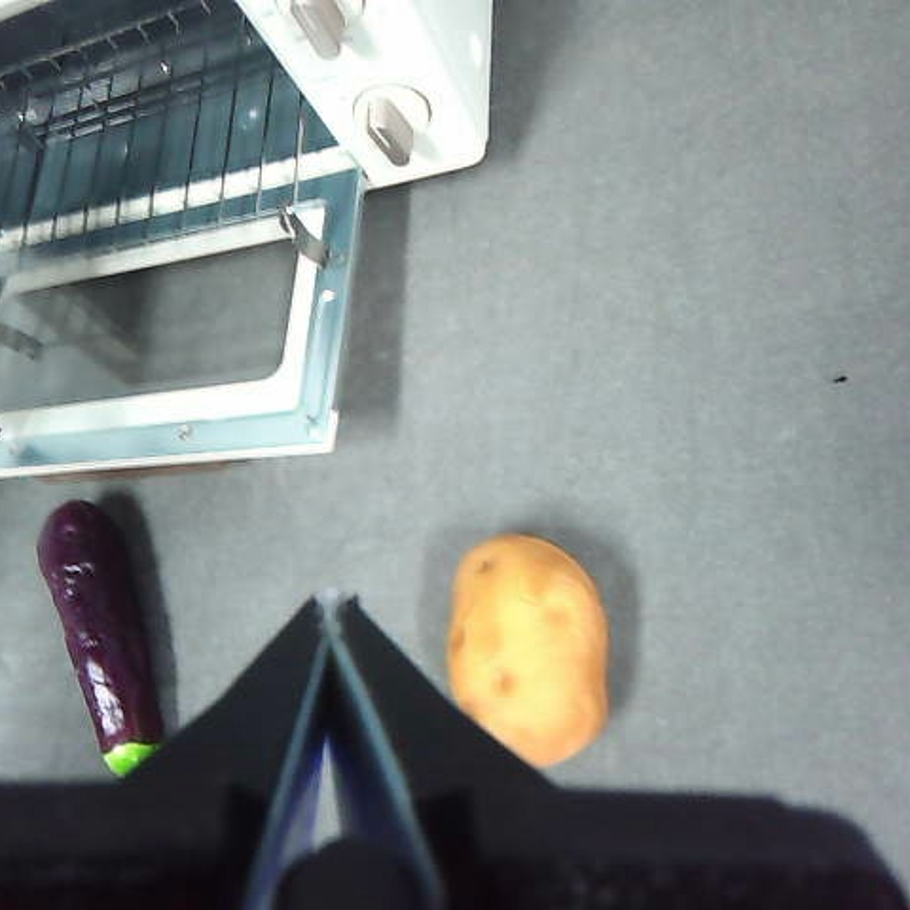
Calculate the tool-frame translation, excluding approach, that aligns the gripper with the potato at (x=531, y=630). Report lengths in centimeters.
Right by 7.6 cm, down by 11.2 cm.
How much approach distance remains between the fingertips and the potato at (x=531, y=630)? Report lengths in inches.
6.7 in.
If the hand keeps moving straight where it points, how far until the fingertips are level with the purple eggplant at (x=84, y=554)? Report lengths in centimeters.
30.2 cm.
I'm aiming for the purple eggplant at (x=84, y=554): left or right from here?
Left.
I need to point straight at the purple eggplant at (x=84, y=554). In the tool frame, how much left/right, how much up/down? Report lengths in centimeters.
Left by 13.8 cm, down by 15.0 cm.
